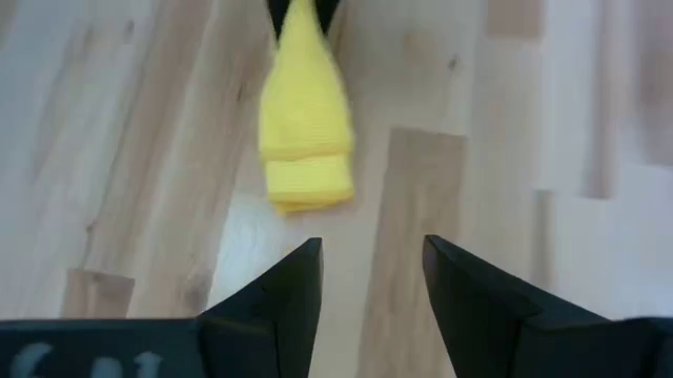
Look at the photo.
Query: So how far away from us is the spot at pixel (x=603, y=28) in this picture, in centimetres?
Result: 22.2 centimetres
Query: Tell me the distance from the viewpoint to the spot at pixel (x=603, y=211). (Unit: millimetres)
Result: 198 millimetres
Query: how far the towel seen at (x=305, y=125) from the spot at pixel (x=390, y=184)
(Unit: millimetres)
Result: 63 millimetres
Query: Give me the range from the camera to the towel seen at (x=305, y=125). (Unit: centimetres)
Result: 17.1 centimetres
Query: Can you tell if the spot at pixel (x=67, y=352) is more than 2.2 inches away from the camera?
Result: nope
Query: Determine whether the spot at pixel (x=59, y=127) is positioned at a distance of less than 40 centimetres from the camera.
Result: yep
